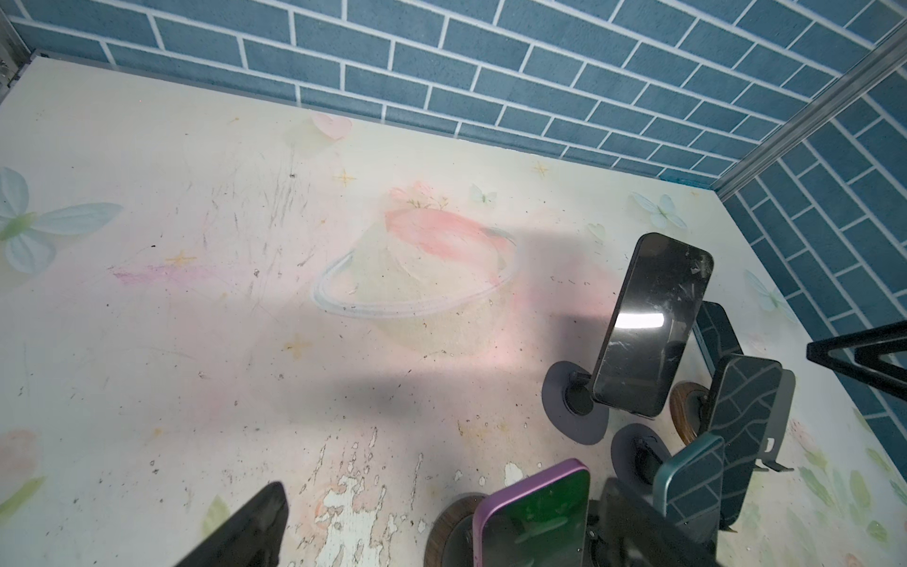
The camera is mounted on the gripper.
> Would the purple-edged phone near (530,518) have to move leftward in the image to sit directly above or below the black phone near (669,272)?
No
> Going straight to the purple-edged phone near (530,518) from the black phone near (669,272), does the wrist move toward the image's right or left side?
Left
